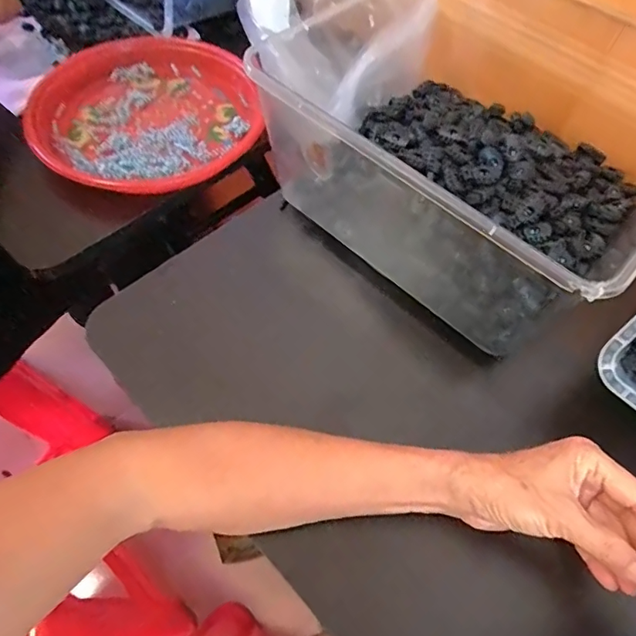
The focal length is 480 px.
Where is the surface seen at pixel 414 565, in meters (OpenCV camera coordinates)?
(0.071, 0.181, 0.353)

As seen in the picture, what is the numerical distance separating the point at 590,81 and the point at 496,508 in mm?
429

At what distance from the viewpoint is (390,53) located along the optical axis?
0.485 metres

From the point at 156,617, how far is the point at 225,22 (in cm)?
94.8

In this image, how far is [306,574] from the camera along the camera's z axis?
1.119 ft

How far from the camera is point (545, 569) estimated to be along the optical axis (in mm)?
337

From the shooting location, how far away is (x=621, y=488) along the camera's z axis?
28.7 cm

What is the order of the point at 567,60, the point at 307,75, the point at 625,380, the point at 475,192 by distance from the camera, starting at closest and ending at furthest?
the point at 625,380 < the point at 475,192 < the point at 567,60 < the point at 307,75

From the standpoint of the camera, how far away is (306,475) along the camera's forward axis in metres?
0.290

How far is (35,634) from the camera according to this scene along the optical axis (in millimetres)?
535

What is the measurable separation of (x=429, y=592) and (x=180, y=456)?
0.210m

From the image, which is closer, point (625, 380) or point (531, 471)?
point (531, 471)

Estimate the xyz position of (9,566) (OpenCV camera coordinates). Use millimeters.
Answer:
(-141, 114, 221)

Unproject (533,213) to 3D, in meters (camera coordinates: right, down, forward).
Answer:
(0.167, -0.081, 0.373)

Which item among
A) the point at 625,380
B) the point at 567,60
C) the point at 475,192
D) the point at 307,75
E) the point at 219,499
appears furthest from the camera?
the point at 307,75

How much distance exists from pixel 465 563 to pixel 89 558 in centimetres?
25.3

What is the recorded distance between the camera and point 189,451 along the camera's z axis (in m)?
0.289

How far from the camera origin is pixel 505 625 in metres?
0.340

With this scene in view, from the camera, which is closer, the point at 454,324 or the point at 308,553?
the point at 308,553

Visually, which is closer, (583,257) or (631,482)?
(631,482)

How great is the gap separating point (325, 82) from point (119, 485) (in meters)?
0.443

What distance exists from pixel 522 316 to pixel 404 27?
1.047 feet

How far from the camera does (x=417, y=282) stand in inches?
15.59
